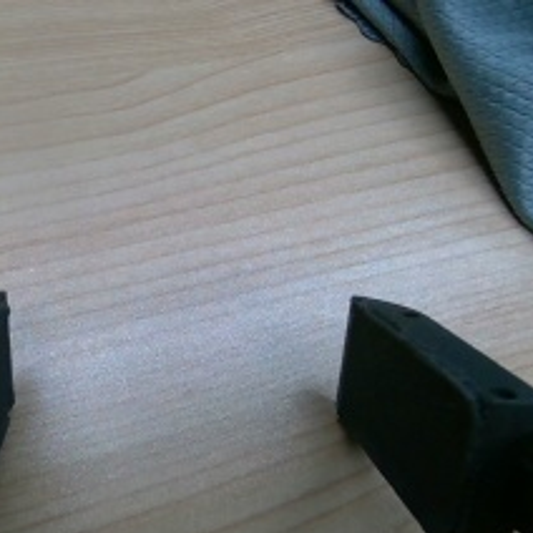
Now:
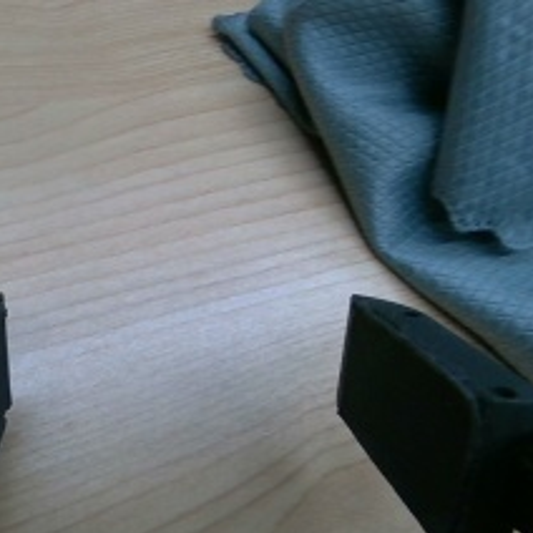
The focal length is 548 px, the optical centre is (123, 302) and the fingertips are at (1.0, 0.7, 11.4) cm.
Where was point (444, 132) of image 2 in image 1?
out of view
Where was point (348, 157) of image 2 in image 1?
[490, 113]
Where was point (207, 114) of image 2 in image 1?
[324, 75]
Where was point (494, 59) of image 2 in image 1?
out of view
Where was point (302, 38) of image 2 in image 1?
out of view
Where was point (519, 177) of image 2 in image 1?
out of view
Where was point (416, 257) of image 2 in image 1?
out of view
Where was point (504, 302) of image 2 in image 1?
out of view
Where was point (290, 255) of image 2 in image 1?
[420, 222]
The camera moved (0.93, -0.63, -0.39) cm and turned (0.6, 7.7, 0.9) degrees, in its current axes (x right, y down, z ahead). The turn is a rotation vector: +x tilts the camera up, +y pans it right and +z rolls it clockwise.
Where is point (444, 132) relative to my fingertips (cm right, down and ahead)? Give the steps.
Match in image 1: out of view, so can't triangulate
Estimated depth: about 13.5 cm
Right of the camera = (x - centre x) * depth / focal length = (444 - 123) * 13.5 / 548 = 7.9 cm
Down from the camera = (y - centre y) * depth / focal length = (132 - 302) * 13.5 / 548 = -4.2 cm
Offset = (right, down, depth) - fingertips = (7.9, -4.2, 13.5) - (1.0, 0.7, 11.4) = (6.9, -4.9, 2.1) cm
Would closing now pinch that exact spot? no
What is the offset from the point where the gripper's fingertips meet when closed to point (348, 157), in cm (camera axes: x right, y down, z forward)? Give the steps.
Match in image 1: (490, 113)
Lens distortion: small
With the camera's turn undone = (490, 113) rotated by (-0.6, -7.7, -0.9) degrees = (388, 128)
Disparity in x = 388 - 348 = 40 px
Pixels from centre = 388 - 123 = 265 px
Depth = (focal length * move right - pixels from centre * move ahead) / disparity = (548 * 0.93 - 265 * (-0.39)) / 40 = (509.64 - (-103.35)) / 40 = 612.99 / 40 = 15.3 cm
Right of the camera = (x - centre x) * depth / focal length = (348 - 123) * 15.3 / 548 = 6.3 cm
Down from the camera = (y - centre y) * depth / focal length = (157 - 302) * 15.3 / 548 = -4.0 cm
Offset = (right, down, depth) - fingertips = (6.3, -4.0, 15.3) - (1.0, 0.7, 11.4) = (5.3, -4.7, 3.9) cm
Would closing now pinch that exact spot? no
